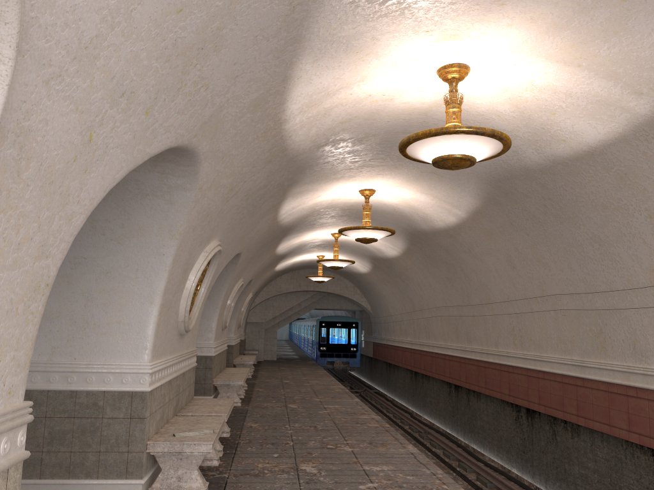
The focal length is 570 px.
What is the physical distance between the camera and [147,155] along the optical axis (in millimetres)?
3322

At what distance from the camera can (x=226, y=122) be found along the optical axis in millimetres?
4213

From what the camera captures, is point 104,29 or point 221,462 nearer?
point 104,29

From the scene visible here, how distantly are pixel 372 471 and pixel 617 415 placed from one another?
3.35 meters

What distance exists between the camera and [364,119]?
634 cm

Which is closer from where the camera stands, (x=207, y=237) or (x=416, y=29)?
(x=416, y=29)

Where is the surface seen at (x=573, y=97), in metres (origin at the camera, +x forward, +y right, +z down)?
(5.32, 2.31, -1.39)

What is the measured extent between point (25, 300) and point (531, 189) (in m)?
6.45

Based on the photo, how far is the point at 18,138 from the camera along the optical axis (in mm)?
2011

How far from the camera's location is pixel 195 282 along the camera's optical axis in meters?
6.52

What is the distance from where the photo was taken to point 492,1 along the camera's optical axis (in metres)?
4.16

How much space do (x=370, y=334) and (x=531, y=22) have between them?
21.9 meters

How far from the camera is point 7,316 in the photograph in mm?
2332

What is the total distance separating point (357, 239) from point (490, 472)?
15.1ft

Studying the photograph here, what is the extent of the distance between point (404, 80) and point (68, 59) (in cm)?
387

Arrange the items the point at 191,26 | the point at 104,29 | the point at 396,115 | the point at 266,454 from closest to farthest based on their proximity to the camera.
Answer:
1. the point at 104,29
2. the point at 191,26
3. the point at 396,115
4. the point at 266,454

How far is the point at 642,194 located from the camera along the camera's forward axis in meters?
5.87

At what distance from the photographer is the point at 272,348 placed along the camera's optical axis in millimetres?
26010

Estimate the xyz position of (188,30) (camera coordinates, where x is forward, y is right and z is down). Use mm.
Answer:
(2758, -673, -1044)

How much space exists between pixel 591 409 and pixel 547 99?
15.2 feet

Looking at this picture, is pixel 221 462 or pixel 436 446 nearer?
pixel 221 462

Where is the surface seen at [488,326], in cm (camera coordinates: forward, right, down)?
(1159, 330, 168)

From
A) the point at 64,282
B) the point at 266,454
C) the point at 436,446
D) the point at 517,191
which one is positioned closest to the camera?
the point at 64,282
